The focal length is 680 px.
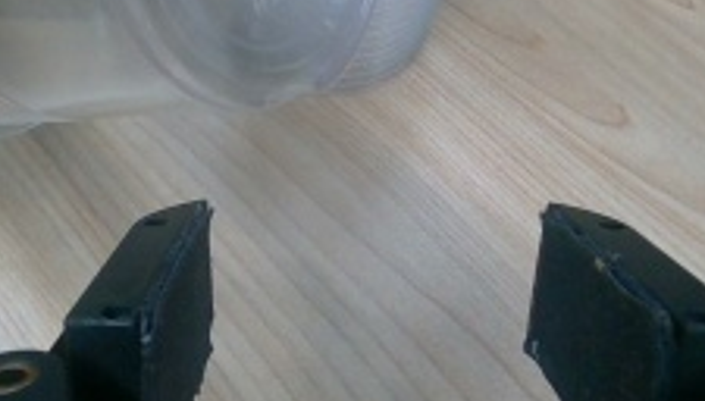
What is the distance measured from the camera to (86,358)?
7.0 cm

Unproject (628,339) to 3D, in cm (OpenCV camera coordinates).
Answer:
(3.1, 1.6, 8.0)

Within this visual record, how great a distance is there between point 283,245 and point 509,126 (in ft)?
0.290

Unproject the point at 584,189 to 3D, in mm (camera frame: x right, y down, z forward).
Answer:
(75, -3, 228)

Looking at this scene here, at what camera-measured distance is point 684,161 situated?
0.237 meters

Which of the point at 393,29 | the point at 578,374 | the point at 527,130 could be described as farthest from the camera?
the point at 527,130

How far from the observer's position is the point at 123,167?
213mm

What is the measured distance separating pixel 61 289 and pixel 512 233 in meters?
0.138

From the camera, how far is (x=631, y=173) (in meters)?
0.233

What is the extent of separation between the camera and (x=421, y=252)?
0.211 m

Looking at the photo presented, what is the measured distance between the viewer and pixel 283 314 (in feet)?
0.648

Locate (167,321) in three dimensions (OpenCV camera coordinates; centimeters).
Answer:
(-2.1, 1.4, 7.7)

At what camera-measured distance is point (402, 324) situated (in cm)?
20.0

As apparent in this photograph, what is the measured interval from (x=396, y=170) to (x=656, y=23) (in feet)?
0.398

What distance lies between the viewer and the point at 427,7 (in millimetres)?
219

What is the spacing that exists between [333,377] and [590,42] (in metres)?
0.156

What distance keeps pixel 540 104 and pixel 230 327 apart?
0.131 meters

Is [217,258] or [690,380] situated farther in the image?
[217,258]

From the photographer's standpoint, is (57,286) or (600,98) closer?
(57,286)

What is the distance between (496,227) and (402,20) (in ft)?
0.232

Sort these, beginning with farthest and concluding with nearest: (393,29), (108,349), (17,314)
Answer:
1. (393,29)
2. (17,314)
3. (108,349)

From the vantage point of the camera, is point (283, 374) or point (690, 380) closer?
point (690, 380)

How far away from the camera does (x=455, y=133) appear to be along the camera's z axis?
233 millimetres
